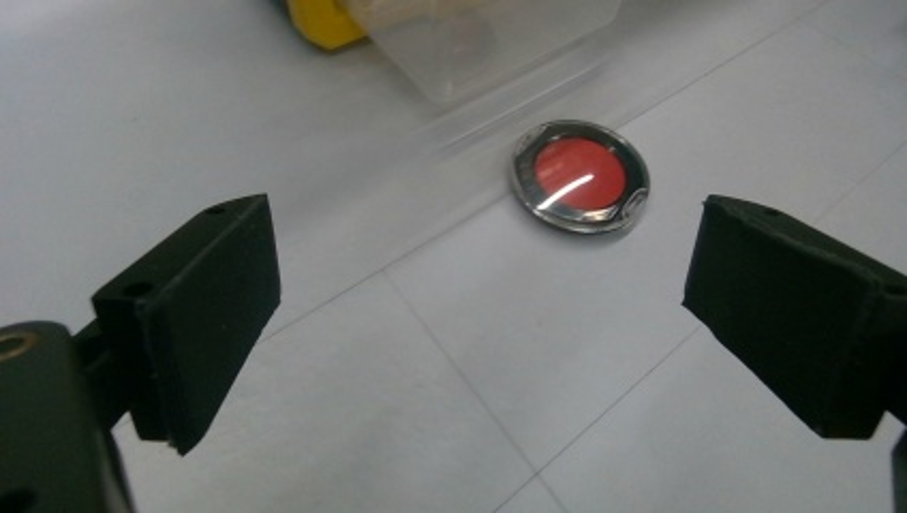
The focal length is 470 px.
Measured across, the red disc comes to 3.9 centimetres.
